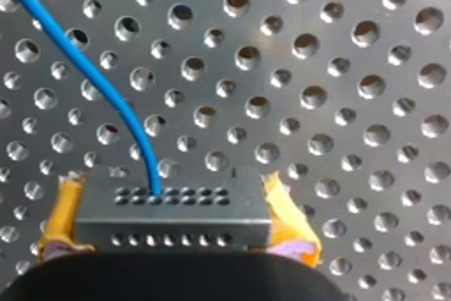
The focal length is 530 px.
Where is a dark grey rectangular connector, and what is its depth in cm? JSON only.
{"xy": [201, 217], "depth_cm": 11.0}
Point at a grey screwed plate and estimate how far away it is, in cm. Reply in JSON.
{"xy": [302, 25], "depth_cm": 18.4}
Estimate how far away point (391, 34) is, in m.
0.182
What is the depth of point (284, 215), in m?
0.118
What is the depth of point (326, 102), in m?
0.196
